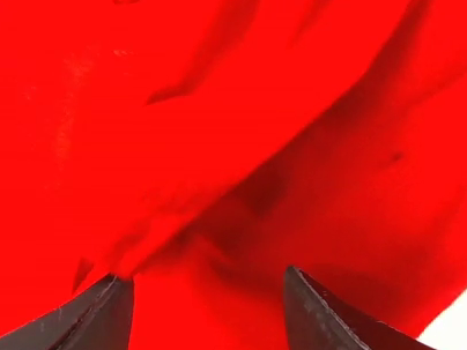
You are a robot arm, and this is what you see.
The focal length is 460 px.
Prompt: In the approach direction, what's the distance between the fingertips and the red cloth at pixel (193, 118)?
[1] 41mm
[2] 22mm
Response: [1]

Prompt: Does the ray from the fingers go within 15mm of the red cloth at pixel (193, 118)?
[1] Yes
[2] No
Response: [2]

